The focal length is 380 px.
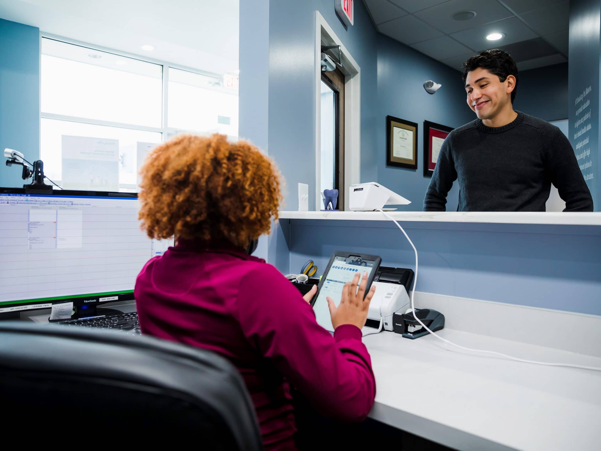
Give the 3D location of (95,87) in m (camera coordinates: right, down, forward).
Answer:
(-2.51, -1.69, 4.65)

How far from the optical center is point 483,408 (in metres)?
0.73

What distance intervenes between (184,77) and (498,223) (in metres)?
5.14

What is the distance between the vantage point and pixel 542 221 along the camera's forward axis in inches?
37.9

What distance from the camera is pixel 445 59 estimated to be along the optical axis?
4410mm

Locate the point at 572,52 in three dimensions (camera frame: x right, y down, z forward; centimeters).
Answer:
(213, -135, 303)

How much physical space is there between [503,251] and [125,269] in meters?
1.20

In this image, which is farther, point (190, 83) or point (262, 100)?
point (190, 83)

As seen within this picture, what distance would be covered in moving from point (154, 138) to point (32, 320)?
171 inches

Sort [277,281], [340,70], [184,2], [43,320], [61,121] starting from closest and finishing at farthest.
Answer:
[277,281]
[43,320]
[340,70]
[184,2]
[61,121]

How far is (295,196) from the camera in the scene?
173 centimetres

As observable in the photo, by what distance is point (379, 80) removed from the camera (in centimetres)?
356

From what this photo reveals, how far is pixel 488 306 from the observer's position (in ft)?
3.82

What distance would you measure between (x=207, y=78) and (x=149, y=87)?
83 centimetres

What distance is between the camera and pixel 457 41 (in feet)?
12.9

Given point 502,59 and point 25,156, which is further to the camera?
point 25,156

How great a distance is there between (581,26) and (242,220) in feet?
11.0

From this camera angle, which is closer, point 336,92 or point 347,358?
point 347,358

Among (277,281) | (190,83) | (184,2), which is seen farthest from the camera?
(190,83)

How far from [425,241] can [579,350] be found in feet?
1.67

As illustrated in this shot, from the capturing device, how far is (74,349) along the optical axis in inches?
12.8

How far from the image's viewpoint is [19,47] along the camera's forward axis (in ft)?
12.5

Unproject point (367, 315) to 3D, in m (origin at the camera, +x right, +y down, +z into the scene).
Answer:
(0.21, 0.28, 1.18)
